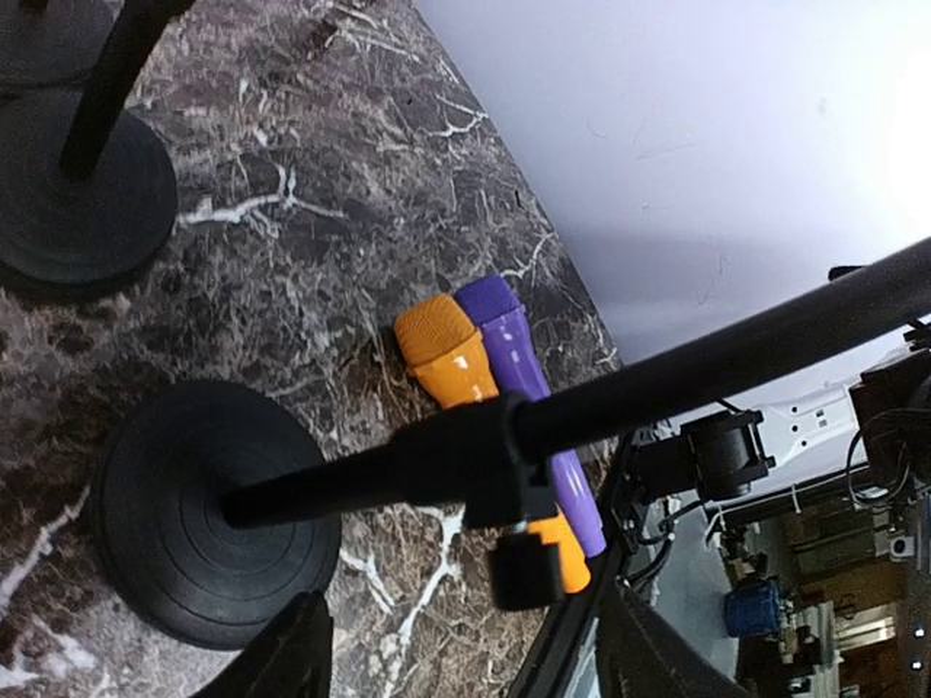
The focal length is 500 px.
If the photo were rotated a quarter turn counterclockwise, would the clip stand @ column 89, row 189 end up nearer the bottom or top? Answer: Bottom
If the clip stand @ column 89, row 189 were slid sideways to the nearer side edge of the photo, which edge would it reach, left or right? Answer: Left
